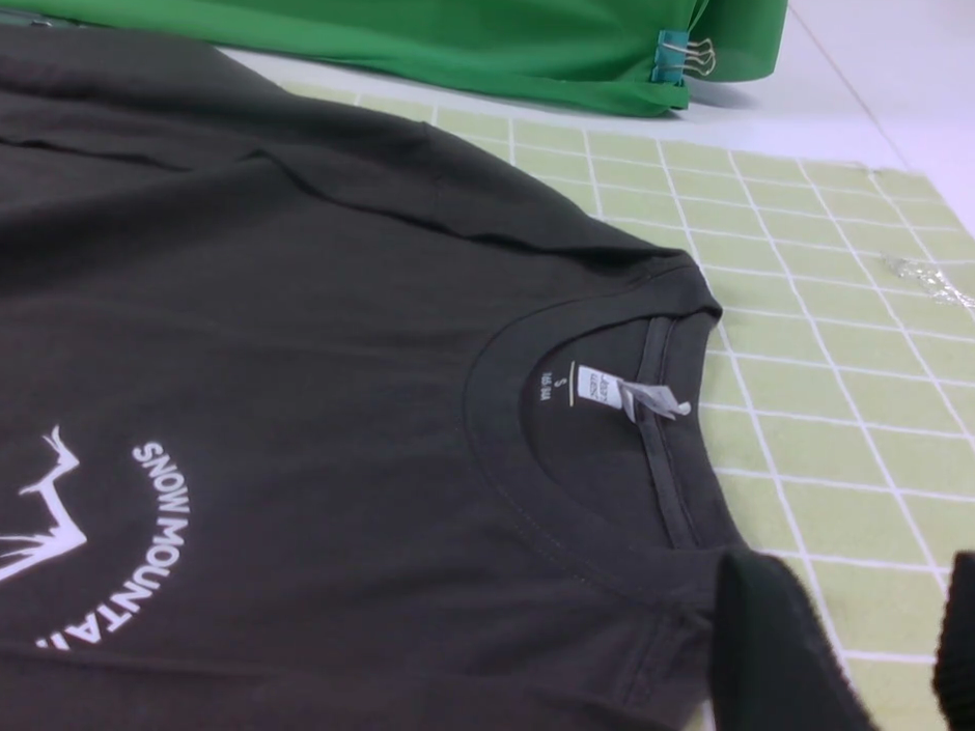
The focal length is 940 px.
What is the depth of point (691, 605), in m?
0.283
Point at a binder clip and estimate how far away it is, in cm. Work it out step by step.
Position in the image: (684, 58)
Endpoints: (681, 84), (688, 32)
Size in the image = √((688 − 681)² + (84 − 32)²) = 52 px
Real size ≈ 3.3 cm
Distance from the camera = focal length × real size / size in the image = 940 × 3.3 / 52 = 59.7 cm
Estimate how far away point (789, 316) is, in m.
0.438
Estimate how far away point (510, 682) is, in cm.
25.4
